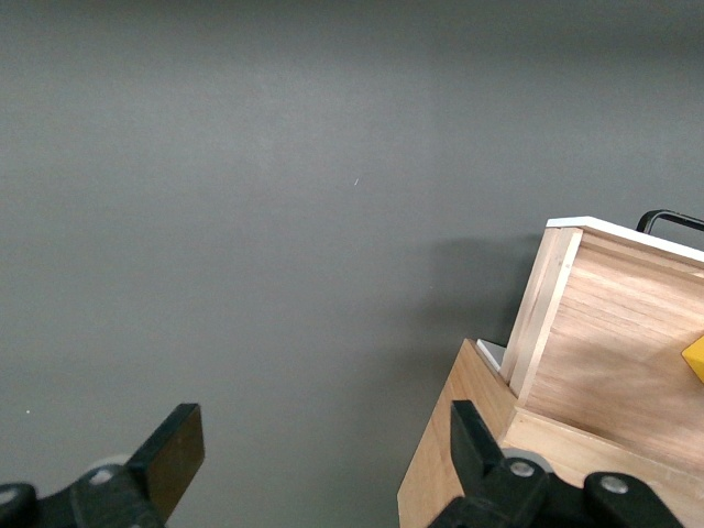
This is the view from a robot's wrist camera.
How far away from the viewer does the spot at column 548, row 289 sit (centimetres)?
42 centimeters
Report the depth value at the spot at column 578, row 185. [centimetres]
54 centimeters
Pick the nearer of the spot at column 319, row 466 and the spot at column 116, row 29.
the spot at column 116, row 29
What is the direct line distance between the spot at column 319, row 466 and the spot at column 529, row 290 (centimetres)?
39 centimeters
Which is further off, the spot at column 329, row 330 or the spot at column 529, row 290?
the spot at column 329, row 330
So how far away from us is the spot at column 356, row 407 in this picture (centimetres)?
60 centimeters
